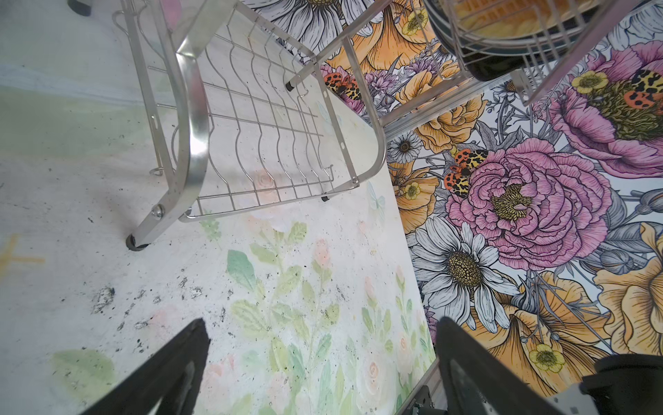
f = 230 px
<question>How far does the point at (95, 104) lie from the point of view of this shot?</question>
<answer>21.6 centimetres</answer>
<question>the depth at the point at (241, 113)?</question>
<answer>35.8 centimetres</answer>
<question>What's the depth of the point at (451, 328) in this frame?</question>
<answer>8.6 centimetres</answer>
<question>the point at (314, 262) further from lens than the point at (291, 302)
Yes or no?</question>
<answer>yes</answer>
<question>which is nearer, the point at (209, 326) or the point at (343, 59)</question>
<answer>the point at (209, 326)</answer>
